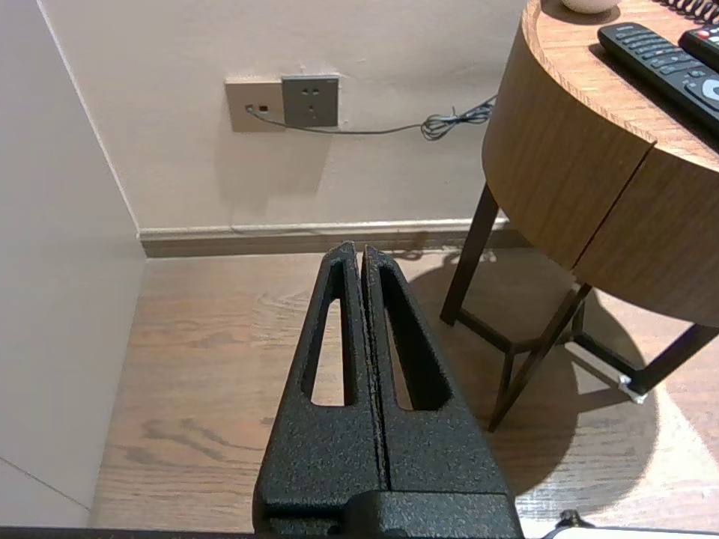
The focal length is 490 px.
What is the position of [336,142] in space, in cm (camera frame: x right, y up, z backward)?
(-4.5, 23.7, -91.1)

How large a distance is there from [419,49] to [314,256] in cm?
48.0

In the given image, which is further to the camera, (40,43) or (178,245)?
(178,245)

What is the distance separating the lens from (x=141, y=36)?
707 mm

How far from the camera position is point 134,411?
83.5 centimetres

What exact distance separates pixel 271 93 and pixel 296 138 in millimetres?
102

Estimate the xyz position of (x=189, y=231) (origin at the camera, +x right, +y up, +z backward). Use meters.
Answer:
(-0.382, 0.085, -1.061)

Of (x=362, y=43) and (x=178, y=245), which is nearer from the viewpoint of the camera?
(x=362, y=43)

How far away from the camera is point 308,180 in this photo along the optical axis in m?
0.983

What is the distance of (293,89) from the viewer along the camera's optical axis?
0.812 metres

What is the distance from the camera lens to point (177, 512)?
2.404 feet

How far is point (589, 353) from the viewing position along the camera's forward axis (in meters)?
0.939

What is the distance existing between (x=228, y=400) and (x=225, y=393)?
0.015m

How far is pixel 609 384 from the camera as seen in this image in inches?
35.36

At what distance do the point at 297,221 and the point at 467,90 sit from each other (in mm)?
443

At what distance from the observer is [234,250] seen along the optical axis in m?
1.081
